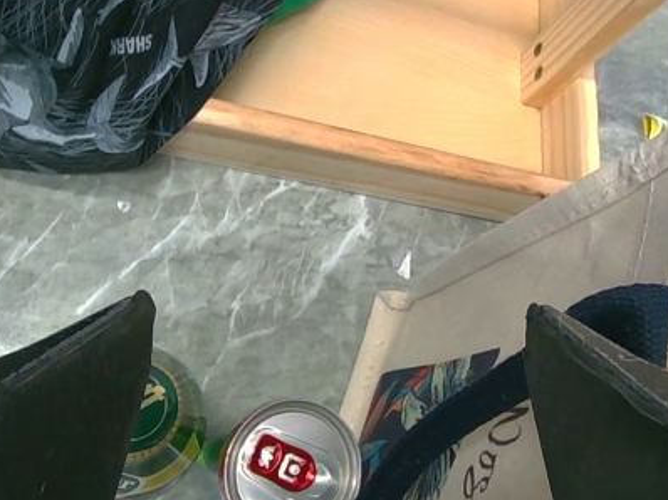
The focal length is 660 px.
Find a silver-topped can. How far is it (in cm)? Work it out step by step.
Pixel: (289, 460)
Opposite edges: (220, 472), (360, 472)
Size in the image = 360 - 220 = 140 px
True size ≈ 5.2 cm
Distance = focal length × true size / size in the image = 660 × 5.2 / 140 = 24.5 cm
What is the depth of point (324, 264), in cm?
41.2
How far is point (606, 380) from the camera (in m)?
0.099
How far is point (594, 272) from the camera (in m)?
0.208
